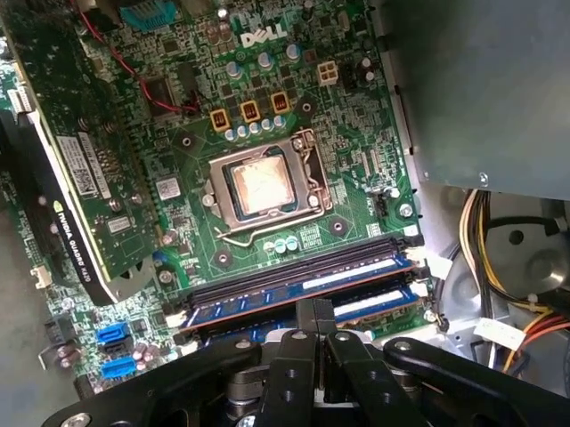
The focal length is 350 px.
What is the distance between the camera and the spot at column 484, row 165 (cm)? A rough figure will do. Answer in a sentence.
The spot at column 484, row 165 has a depth from the camera of 15cm.
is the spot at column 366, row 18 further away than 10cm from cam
yes
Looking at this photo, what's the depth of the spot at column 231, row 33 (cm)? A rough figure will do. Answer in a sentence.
The depth at the spot at column 231, row 33 is 20cm.
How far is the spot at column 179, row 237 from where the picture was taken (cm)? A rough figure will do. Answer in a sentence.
As far as I can tell, the spot at column 179, row 237 is 22cm from the camera.
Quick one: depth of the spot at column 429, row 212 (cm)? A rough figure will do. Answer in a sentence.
Along the camera's viewing axis, the spot at column 429, row 212 is 23cm out.
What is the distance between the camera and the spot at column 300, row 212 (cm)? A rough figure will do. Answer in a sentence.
The spot at column 300, row 212 has a depth from the camera of 22cm.
